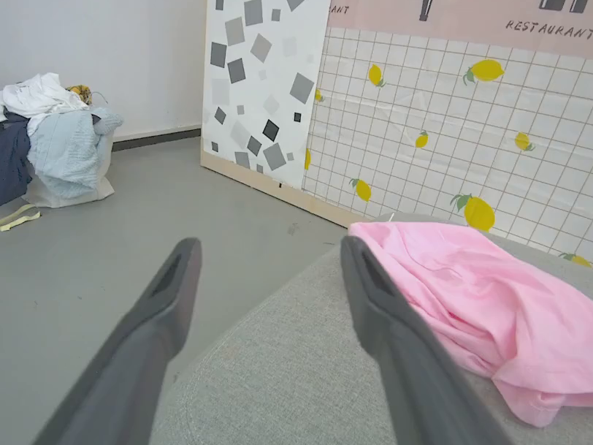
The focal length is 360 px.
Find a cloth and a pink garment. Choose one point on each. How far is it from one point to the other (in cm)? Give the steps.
Cloth: at (2, 153), depth ~ 101.9 cm
Pink garment: at (524, 332), depth ~ 25.2 cm
Gap across the image ~ 95.0 cm
Depth gap = 101.9 - 25.2 = 76.7 cm
Straight-line distance = sqrt(gap across the image**2 + depth gap**2) = sqrt(95.0**2 + 76.7**2) = 122.1 cm
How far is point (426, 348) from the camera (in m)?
0.072
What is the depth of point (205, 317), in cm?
81.9
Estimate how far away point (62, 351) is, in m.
0.719
